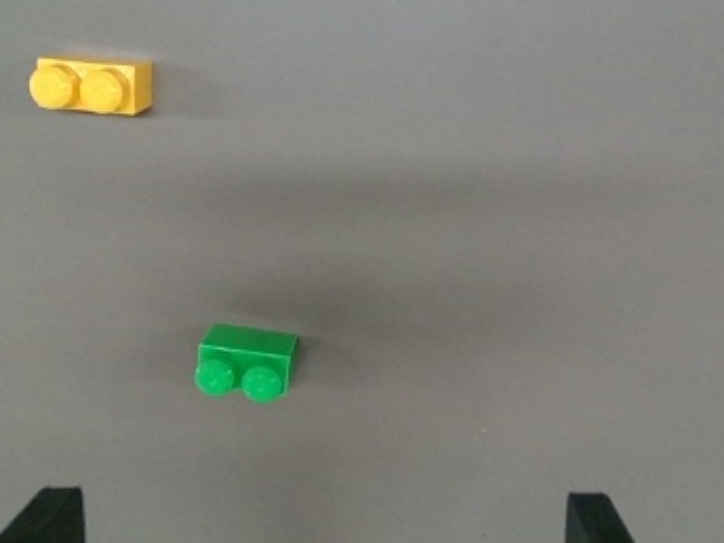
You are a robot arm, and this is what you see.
The surface at <680, 232> lies at roughly 55.5 cm from the camera.
Taking the surface at <424, 135> as the reference, the surface at <421, 474> is farther away by 8.6 cm.
Looking through the camera, the surface at <720, 413> is about 59.9 cm away.
The camera sees the surface at <299, 289> at a depth of 58.0 cm.
The estimated depth of the surface at <177, 531> from the camera is 65.0 cm.
The 3D distance between the surface at <720, 413> and the surface at <299, 289> comes to 32.0 cm.
Judging by eye, the surface at <323, 388> is 60.4 cm from the camera.
